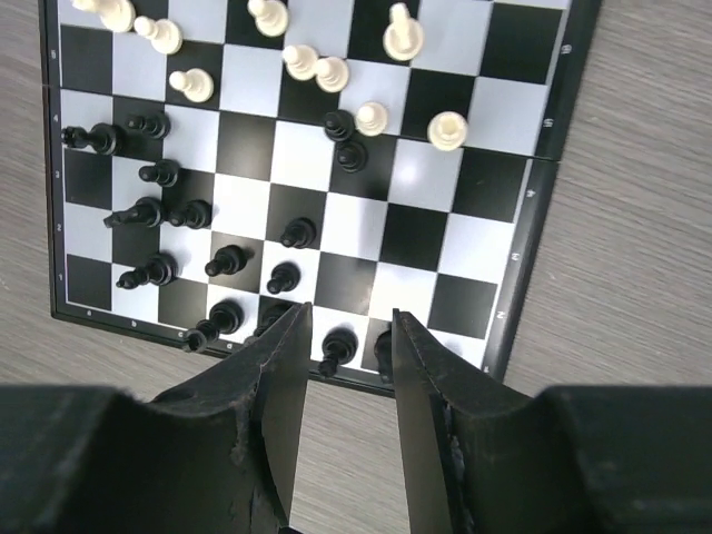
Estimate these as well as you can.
Left or right: which way does the board @ x=428, y=234 travel to reach the white pawn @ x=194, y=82 in this shot? Answer: Left
Is the white pawn narrow enough for the jaws at an opening of 3.4 centimetres? (yes/no) Answer: Yes
quick one: in the image, would the board @ x=428, y=234 go down or up to get to the white pawn? Answer: Up
